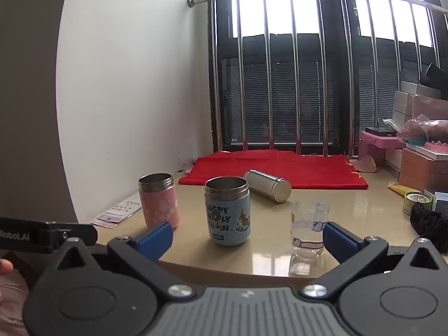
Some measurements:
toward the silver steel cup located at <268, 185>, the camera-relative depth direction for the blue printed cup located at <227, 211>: farther
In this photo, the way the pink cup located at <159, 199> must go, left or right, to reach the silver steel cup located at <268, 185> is right.
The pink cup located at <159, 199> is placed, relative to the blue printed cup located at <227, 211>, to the left in this shot.
